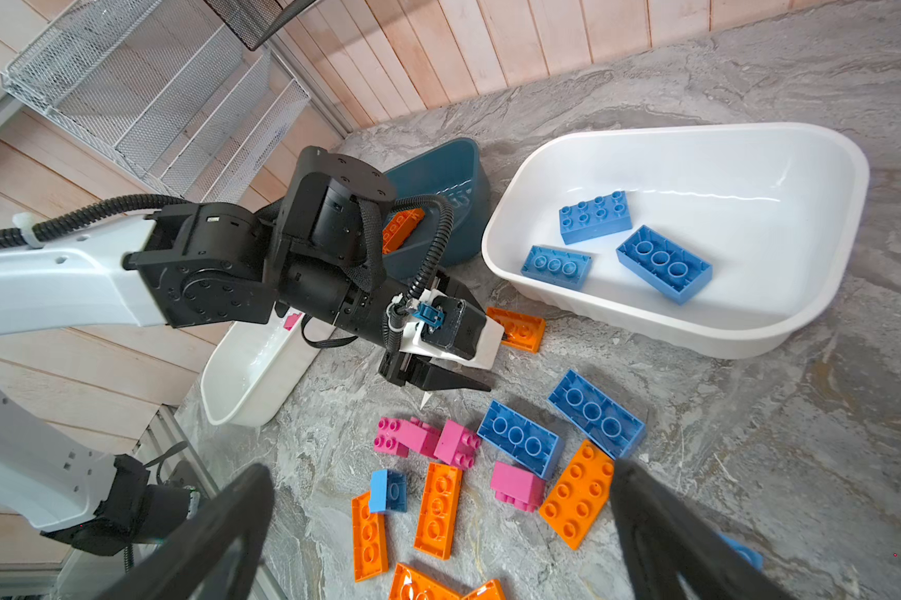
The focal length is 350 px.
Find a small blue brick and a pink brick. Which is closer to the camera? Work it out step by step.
Small blue brick: at (615, 430), depth: about 25.6 cm
Pink brick: at (460, 443), depth: about 30.1 cm
Compare the depths: 25.6 < 30.1
Closer: small blue brick
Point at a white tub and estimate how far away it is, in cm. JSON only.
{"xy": [754, 195], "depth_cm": 28.6}
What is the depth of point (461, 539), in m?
0.291
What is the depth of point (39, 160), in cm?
56.6
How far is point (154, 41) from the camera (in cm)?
61.1
